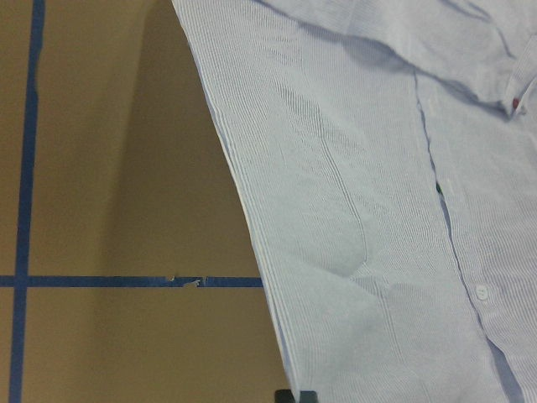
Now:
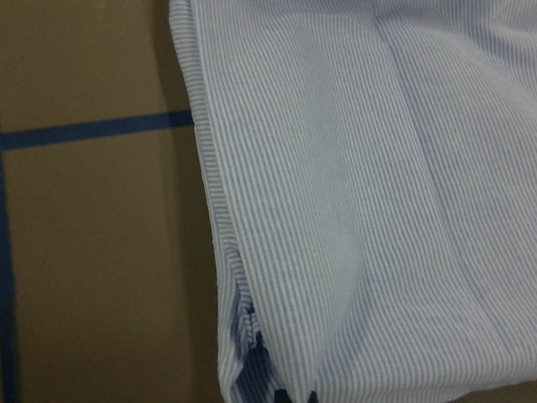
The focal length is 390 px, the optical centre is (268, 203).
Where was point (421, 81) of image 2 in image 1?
out of view
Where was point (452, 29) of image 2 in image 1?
out of view
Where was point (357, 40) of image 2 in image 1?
out of view
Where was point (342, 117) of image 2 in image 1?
out of view
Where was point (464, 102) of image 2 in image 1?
out of view
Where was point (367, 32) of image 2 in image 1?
out of view
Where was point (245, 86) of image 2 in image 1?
out of view
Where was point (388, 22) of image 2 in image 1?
out of view
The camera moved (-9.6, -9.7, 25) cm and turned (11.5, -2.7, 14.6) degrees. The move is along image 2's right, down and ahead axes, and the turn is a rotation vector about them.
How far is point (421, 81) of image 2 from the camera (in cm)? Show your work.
Same point in image 1: out of view, so can't triangulate
Estimated depth ≈ 22.4 cm
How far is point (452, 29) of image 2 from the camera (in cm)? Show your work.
Same point in image 1: out of view, so can't triangulate
Estimated depth ≈ 23.8 cm
